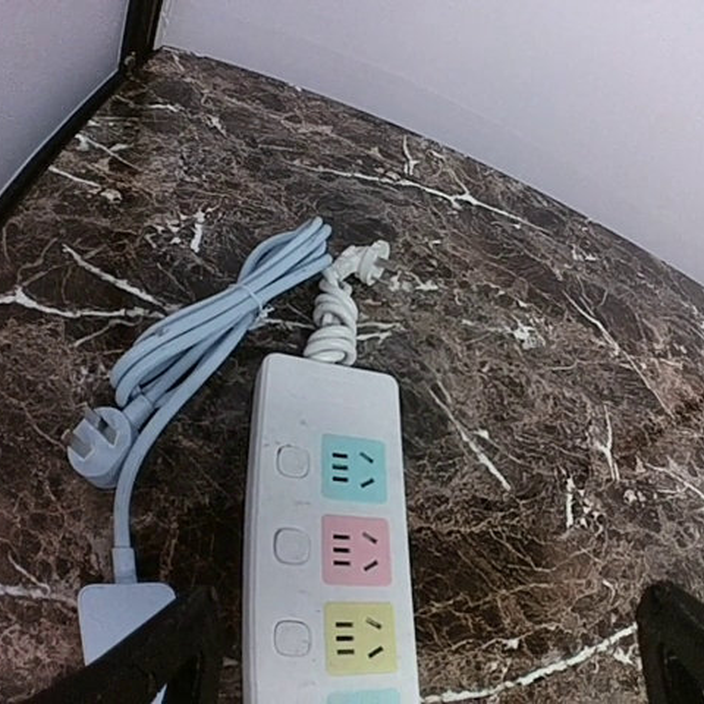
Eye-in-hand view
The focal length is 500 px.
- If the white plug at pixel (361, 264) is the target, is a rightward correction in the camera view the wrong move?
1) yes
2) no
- 1
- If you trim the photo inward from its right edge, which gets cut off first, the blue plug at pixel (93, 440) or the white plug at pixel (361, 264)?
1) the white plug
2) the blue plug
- 1
